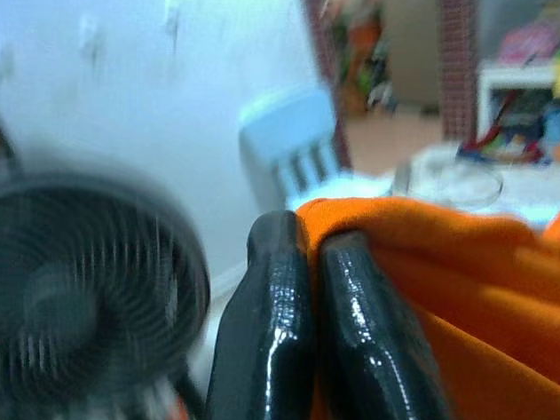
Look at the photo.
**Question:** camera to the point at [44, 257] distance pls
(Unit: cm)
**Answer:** about 34.7 cm

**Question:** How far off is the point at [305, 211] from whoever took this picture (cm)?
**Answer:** about 9.3 cm

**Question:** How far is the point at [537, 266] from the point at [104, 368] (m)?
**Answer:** about 0.407 m

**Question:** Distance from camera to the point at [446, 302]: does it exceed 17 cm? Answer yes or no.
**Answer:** no

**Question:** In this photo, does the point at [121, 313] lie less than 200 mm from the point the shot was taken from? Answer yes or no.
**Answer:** no

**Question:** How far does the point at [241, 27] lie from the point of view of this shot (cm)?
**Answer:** about 114.9 cm

